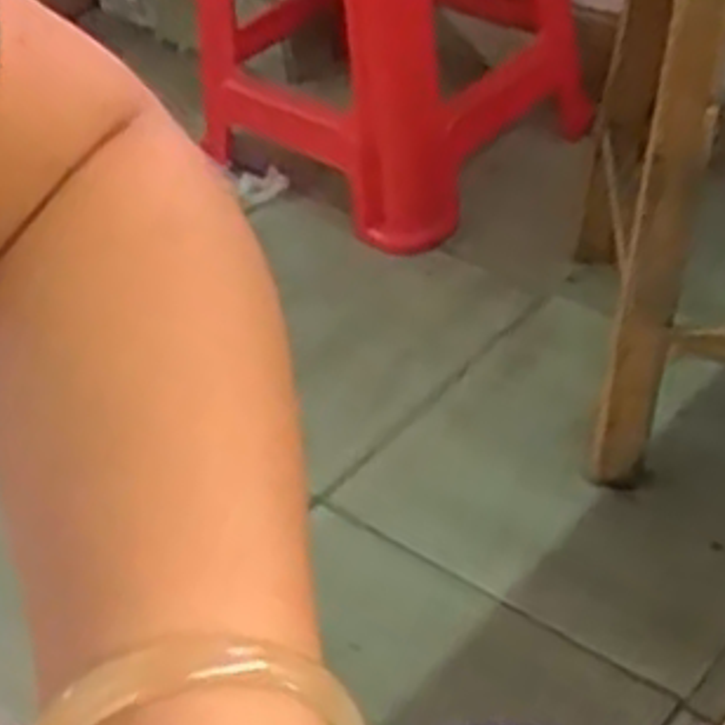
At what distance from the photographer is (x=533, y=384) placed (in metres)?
1.447

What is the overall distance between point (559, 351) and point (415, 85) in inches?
13.47

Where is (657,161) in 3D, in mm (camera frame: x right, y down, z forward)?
(250, -170, 1184)

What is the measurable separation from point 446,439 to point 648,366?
21.9cm

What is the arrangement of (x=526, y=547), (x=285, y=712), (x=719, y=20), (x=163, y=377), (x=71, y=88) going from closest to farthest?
(x=285, y=712)
(x=163, y=377)
(x=71, y=88)
(x=719, y=20)
(x=526, y=547)

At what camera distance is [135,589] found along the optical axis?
0.239 meters

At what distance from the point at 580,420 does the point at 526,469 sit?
0.097 m

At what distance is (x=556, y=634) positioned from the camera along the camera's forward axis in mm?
1204

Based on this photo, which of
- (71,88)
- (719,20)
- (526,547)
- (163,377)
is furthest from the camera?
(526,547)

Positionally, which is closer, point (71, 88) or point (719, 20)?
point (71, 88)

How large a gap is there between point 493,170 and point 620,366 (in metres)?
0.664

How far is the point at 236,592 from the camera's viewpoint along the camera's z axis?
23.9 centimetres

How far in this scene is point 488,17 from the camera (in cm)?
182.1

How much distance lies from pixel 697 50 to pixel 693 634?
0.488 meters

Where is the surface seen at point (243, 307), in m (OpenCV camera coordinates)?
(-0.026, -0.012, 0.308)

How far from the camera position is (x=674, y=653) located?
1180mm

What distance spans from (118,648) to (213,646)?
1.7cm

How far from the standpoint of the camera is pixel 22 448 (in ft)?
0.989

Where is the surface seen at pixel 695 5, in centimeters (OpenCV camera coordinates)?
(25.5, -27.3, 107.4)

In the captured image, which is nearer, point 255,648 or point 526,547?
point 255,648

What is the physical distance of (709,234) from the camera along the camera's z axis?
1.580 metres

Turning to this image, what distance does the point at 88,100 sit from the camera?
336 millimetres
